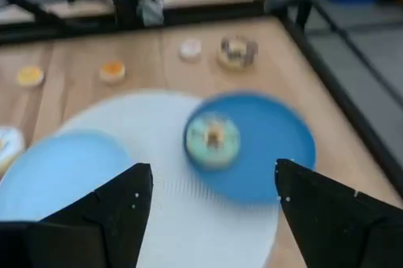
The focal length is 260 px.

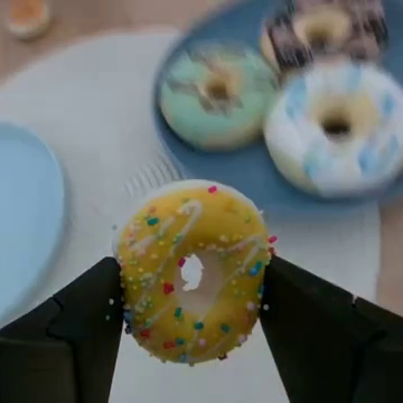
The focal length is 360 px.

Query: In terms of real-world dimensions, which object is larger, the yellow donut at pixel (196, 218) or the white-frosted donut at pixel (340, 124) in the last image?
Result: the white-frosted donut
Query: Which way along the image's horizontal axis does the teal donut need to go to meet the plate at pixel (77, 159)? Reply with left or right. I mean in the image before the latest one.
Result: left
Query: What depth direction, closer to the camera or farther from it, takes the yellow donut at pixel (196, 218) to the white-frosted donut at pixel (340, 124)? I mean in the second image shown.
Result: farther
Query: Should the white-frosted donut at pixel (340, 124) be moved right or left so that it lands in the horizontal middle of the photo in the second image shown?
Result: left
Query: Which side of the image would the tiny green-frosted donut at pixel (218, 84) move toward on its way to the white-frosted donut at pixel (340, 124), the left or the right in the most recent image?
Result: right
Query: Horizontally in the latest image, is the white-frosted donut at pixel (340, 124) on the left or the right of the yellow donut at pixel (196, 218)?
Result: right
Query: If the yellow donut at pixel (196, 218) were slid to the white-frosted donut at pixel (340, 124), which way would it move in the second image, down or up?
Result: up
